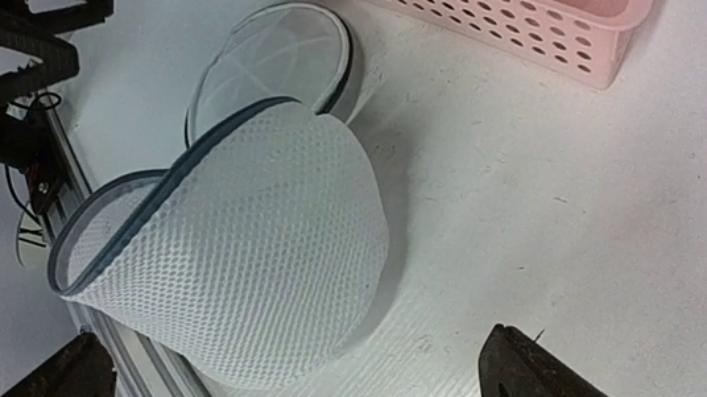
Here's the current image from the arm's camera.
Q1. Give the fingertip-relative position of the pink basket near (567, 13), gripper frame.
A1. Move 12.0 cm to the right, 6.0 cm up and 11.5 cm forward.

